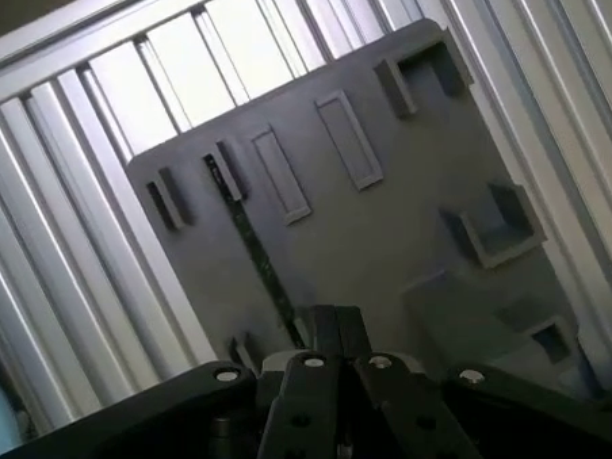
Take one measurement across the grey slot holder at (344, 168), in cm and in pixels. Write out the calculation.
Real span ≈ 20.6 cm
Edge pixels: (201, 321), (507, 174)
Span in the image = sqrt((507 - 201)^2 + (321 - 174)^2) = 339 px
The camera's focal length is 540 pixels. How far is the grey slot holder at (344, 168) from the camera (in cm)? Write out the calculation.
Depth = focal length * real span / span in the image = 540 * 20.6 / 339 = 32.8 cm
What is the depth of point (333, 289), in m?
0.32
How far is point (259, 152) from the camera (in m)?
0.31
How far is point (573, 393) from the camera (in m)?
0.33
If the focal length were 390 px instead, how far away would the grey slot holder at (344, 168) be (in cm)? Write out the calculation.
Depth = focal length * real span / span in the image = 390 * 20.6 / 339 = 23.7 cm
